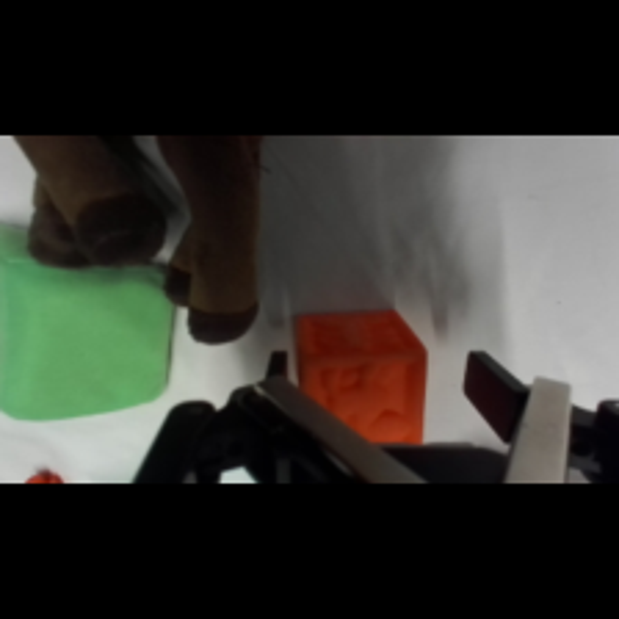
the brown toy seen at x=208, y=222 observed depth:
0.12 metres
depth margin the pale green block seen at x=84, y=338 over the spot at x=81, y=197:
0.04 metres
the pale green block seen at x=84, y=338 / the brown toy seen at x=208, y=222 distance:
0.08 metres
measured distance the red cube seen at x=363, y=374 to the spot at x=169, y=219:
0.12 metres
distance camera to the red cube seen at x=363, y=374:
0.14 metres
foreground pick, the spot at x=125, y=432 vs the spot at x=316, y=205:
the spot at x=316, y=205
the spot at x=297, y=269 distance to camera:
0.17 metres
depth reading for the spot at x=584, y=371:
0.19 metres
